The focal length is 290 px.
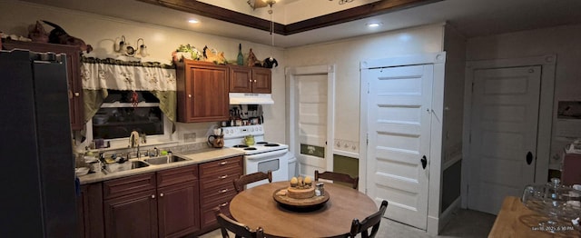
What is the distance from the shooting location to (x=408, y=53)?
3.38m

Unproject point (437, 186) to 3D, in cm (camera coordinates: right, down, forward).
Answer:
(164, 76, 329)

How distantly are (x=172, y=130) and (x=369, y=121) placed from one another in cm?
245

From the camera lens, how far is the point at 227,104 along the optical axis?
146 inches

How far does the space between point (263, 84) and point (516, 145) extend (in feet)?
10.8

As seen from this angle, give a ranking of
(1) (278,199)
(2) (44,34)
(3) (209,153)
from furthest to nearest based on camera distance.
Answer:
(3) (209,153) → (2) (44,34) → (1) (278,199)

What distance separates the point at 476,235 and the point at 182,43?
159 inches

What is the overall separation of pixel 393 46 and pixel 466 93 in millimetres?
1284

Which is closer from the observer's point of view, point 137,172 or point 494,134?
point 137,172

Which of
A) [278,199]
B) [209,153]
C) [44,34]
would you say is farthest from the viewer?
[209,153]

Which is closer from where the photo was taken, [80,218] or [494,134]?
[80,218]

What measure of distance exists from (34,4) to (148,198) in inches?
78.0

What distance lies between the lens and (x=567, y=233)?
152 centimetres

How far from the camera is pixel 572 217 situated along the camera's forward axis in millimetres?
1659

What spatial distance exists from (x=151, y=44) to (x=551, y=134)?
4648mm

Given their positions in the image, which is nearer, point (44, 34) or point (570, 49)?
point (44, 34)

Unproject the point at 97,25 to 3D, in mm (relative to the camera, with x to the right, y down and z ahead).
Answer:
(-1913, -923, 2910)

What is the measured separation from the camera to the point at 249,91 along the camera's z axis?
3.91 metres

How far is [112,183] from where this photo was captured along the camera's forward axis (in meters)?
2.56

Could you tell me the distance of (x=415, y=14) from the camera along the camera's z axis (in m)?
2.85

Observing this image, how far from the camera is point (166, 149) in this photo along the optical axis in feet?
11.4

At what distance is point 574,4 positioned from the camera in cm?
254

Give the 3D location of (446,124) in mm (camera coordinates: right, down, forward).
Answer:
(1777, 67, 3350)
